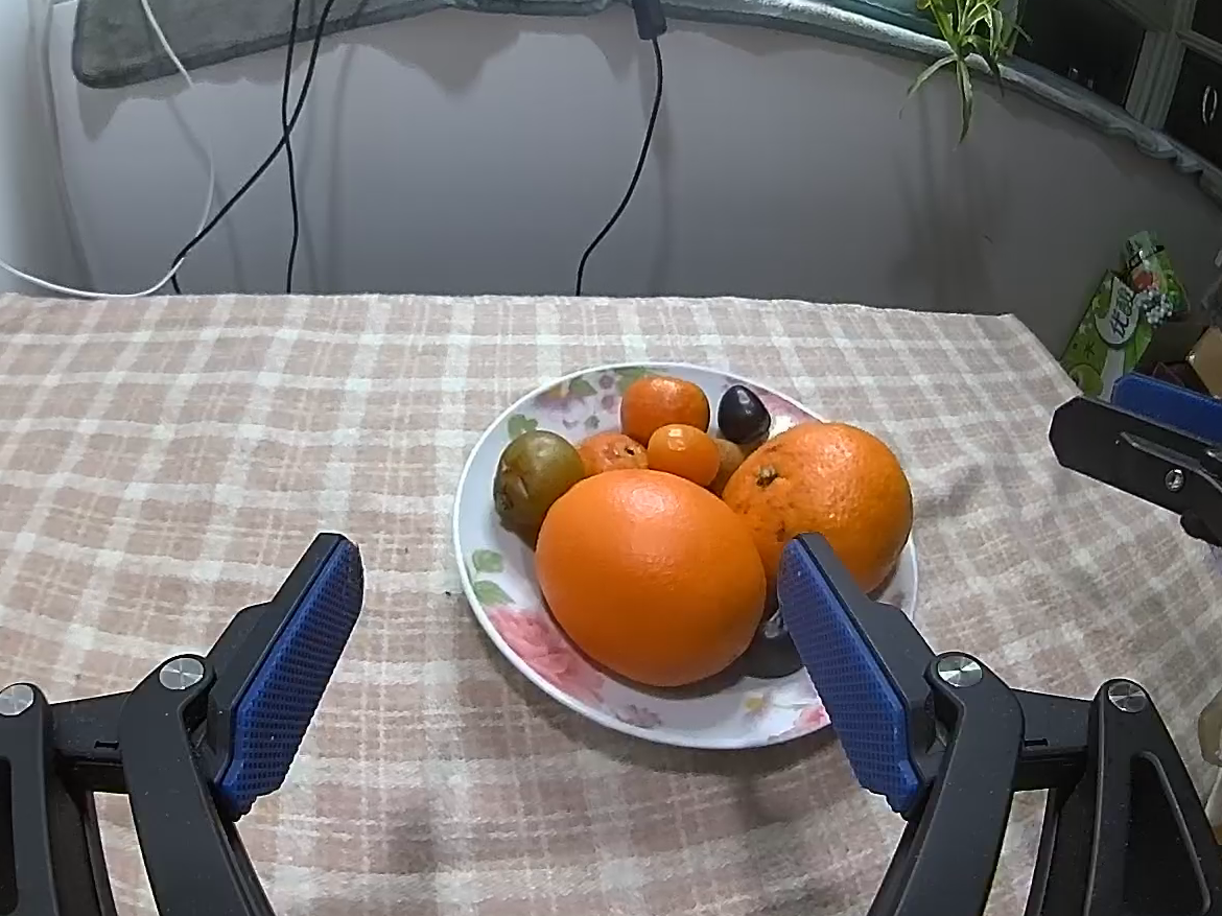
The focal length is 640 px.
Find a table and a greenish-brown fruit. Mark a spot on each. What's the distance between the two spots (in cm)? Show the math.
Table: at (165, 427), depth ≈ 27.1 cm
Greenish-brown fruit: at (533, 471), depth ≈ 22.0 cm
Gap across the image ≈ 18.7 cm
Depth gap = 27.1 − 22.0 = 5.1 cm
Total distance = √(gap across the image² + depth gap²) = √(18.7² + 5.1²) = 19.4 cm
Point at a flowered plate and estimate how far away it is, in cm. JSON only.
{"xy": [525, 641], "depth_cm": 18.8}
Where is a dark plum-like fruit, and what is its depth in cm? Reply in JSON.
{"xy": [744, 414], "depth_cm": 26.9}
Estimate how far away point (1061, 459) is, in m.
0.128
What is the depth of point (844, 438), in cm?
21.6
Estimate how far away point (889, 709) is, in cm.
6.7
